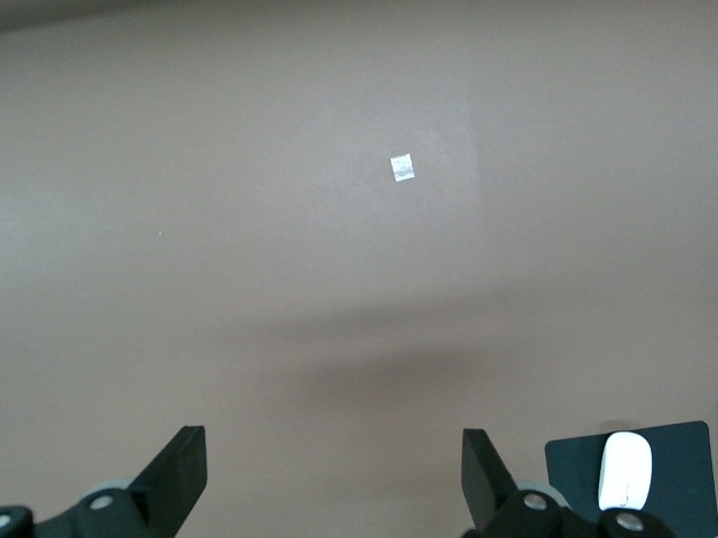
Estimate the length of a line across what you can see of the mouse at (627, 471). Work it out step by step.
Real size ≈ 6.0 cm
Edge pixels: (601, 469), (650, 474)
Size in pixels = √((650 - 601)² + (474 - 469)²) = 49 px
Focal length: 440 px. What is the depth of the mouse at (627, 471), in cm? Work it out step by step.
Depth = focal length × real size / size in pixels = 440 × 6.0 / 49 = 53.9 cm
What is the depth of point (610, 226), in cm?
53.1
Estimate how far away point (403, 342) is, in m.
0.56
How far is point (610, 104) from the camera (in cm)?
51.4
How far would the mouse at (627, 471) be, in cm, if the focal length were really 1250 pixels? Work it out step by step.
Depth = focal length × real size / size in pixels = 1250 × 6.0 / 49 = 153.1 cm
